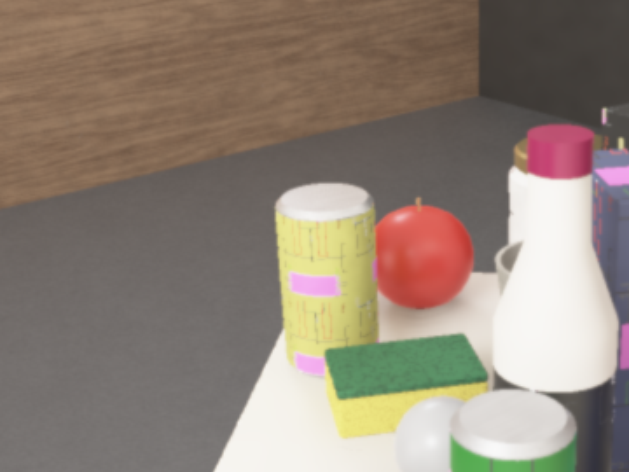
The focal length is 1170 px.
Question: Who's closer to the camera, pixel <594, 331> or pixel <252, 312>?
Answer: Pixel <594, 331>

Question: Tell me which of pixel <276, 322> and pixel <381, 284> sits nearer to the lens.
Answer: Pixel <381, 284>

Question: Determine the distance from pixel <276, 322> to pixel <628, 161>.
Answer: About 2.302 m

Question: Less than 0.9 m from the camera: is that where pixel <628, 161> is? Reply YES or NO.
Answer: YES

Question: What is the depth value of pixel <331, 273>?
Answer: About 0.772 m

Question: What distance separates pixel <252, 312> from pixel <381, 284>?
Answer: About 2.103 m

